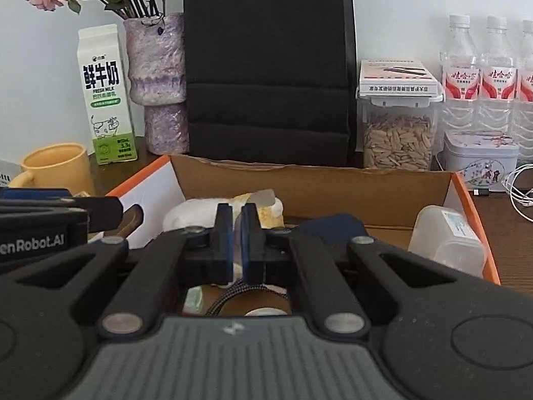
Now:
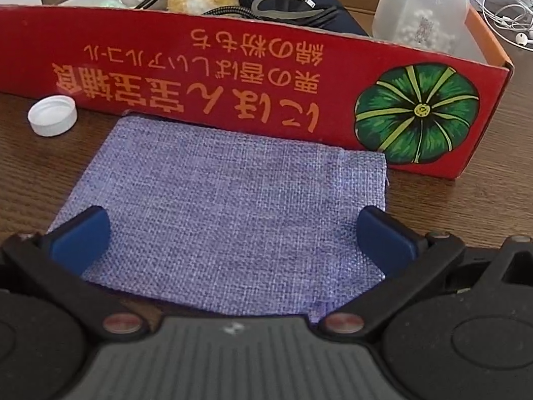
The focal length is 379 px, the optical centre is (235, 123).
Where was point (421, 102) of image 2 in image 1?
hidden
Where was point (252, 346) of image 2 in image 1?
on the gripper
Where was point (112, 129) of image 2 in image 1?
hidden
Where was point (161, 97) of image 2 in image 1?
hidden
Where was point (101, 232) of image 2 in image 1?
out of view
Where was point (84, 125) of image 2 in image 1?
hidden
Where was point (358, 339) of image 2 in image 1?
on the gripper
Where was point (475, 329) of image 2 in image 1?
on the gripper
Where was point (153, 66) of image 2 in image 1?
hidden
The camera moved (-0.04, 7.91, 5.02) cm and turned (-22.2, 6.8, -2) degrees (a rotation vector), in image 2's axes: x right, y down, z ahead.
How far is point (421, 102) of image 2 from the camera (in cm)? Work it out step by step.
Match in image 1: hidden, so can't triangulate
Depth ~ 15.5 cm
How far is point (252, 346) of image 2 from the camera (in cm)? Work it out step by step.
Match in image 1: it moves with the camera, so can't triangulate
Depth ~ 5.0 cm
